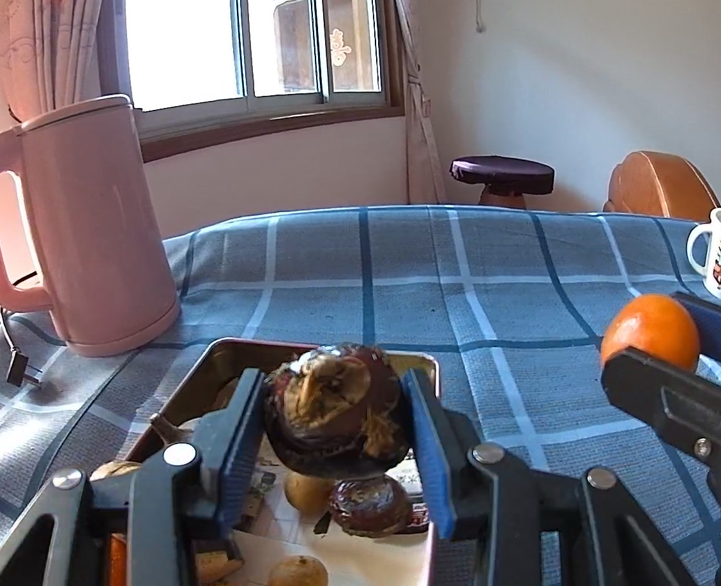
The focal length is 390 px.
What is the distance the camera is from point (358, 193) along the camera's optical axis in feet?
6.574

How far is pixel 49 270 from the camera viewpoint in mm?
267

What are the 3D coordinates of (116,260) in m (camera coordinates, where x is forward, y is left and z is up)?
(0.299, 0.216, 0.028)

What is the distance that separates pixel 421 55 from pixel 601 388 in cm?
257.9

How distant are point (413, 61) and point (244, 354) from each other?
93.45 inches

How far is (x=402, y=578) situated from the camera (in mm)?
147

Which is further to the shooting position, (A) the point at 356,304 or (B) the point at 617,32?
(B) the point at 617,32

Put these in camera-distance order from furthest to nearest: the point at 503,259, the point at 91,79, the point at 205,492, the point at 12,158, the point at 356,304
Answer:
the point at 91,79 → the point at 503,259 → the point at 356,304 → the point at 12,158 → the point at 205,492

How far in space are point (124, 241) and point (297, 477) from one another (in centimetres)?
25.9

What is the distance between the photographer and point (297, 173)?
1.572 meters

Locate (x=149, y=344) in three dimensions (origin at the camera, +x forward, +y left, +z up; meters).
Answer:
(0.322, 0.195, -0.050)

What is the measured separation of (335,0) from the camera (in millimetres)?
1654

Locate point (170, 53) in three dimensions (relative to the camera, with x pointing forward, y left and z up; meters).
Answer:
(1.014, 0.624, 0.803)

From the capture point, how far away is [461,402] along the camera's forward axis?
25.6cm

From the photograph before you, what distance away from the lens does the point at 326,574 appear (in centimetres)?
14.2

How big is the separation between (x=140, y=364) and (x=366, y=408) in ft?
0.862

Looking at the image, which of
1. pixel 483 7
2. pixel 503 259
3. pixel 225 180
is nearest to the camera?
pixel 503 259

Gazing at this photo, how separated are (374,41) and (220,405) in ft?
7.659

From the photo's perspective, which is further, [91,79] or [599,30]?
[599,30]

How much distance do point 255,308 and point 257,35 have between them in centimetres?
145.4

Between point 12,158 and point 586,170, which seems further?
point 586,170

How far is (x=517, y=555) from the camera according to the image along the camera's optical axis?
2.03 inches

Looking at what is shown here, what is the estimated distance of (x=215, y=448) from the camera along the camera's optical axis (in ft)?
0.260
